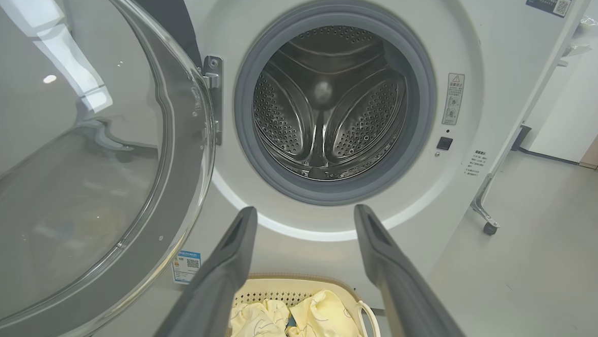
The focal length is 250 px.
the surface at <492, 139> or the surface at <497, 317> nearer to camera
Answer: the surface at <492, 139>
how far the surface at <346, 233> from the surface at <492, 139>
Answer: 11.3 inches
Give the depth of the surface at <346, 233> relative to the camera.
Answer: 19.3 inches
